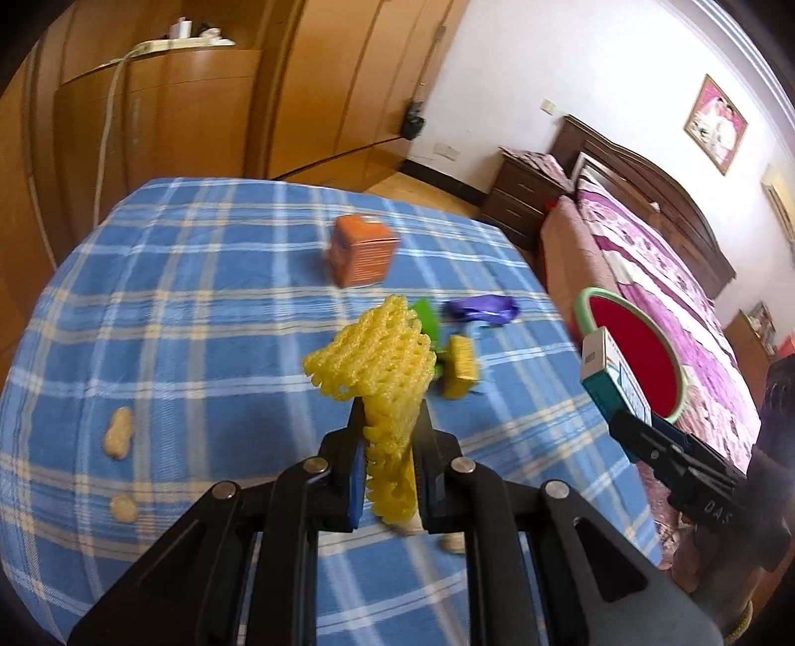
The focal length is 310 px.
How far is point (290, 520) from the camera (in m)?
0.054
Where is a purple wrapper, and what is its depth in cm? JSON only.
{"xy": [498, 310], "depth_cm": 28.1}
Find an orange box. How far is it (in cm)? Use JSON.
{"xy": [362, 247], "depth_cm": 23.6}
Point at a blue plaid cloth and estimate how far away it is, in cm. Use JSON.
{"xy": [186, 312], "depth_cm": 19.3}
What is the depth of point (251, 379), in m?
0.181
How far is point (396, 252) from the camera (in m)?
0.328
